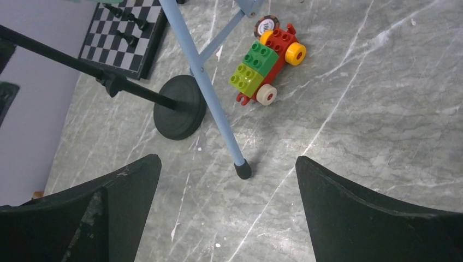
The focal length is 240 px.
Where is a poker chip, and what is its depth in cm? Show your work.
Position in the image: (267, 23)
Opposite edges: (254, 32), (277, 18)
Apparent size = √((277 - 254)² + (32 - 18)²) = 27 px
Actual size ≈ 3.8 cm
Depth = focal length · actual size / apparent size = 240 · 3.8 / 27 = 33.8 cm
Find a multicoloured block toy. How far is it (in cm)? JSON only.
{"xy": [278, 50], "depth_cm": 29.8}
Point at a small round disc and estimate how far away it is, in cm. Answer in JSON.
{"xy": [177, 123], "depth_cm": 39.1}
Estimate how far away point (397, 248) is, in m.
0.06
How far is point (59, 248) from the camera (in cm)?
6.6
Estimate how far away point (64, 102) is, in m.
0.68
